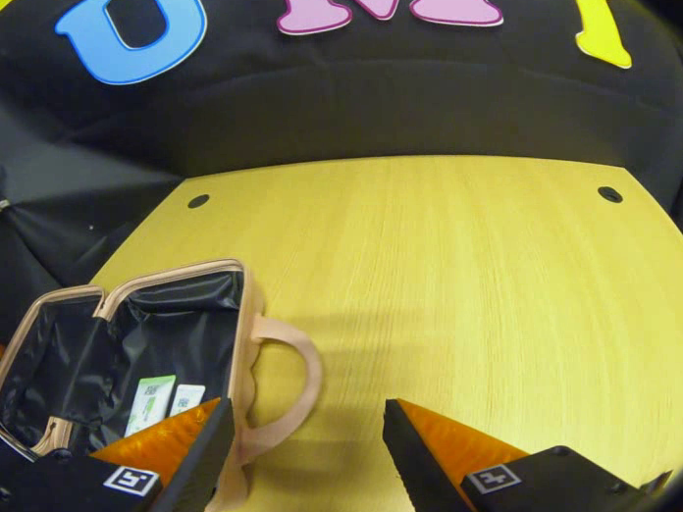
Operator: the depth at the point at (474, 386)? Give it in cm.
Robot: approx. 28.3 cm
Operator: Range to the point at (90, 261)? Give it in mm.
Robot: approx. 644 mm
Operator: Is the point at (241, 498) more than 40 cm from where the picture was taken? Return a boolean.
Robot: false
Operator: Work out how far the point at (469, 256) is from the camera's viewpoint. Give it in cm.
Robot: approx. 42.1 cm
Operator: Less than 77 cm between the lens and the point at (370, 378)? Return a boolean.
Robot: true
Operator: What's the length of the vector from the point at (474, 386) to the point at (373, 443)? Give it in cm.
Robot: approx. 12.2 cm
